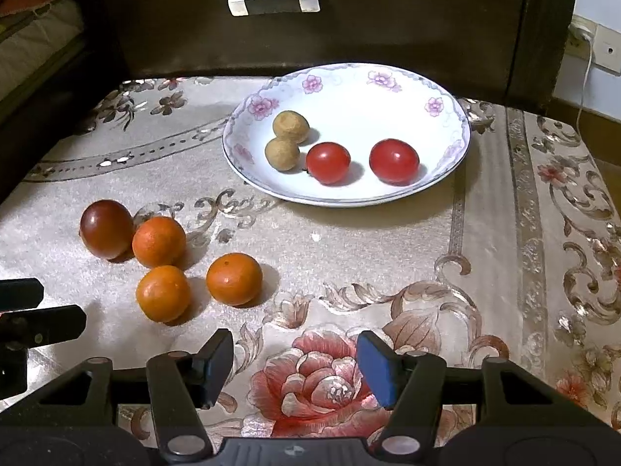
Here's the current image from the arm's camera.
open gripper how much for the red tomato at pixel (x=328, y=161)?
28 mm
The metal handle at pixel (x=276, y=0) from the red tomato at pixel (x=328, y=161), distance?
175 mm
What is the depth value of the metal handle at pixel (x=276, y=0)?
272 mm
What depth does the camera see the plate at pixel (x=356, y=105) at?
295 mm
